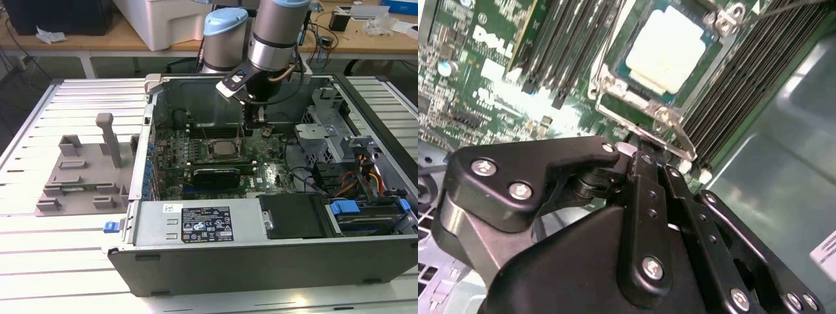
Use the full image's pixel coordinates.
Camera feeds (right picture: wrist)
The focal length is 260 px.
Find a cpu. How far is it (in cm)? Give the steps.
Location: (665, 49)
Edge pixels: (648, 80), (687, 18)
Size in pixels = √((687 - 648)² + (80 - 18)²) = 73 px
Actual size ≈ 4.6 cm
Distance from the camera = focal length × actual size / size in pixels = 260 × 4.6 / 73 = 16.4 cm
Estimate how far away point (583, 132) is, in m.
0.202
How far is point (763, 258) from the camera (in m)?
0.097
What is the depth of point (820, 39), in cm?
18.4
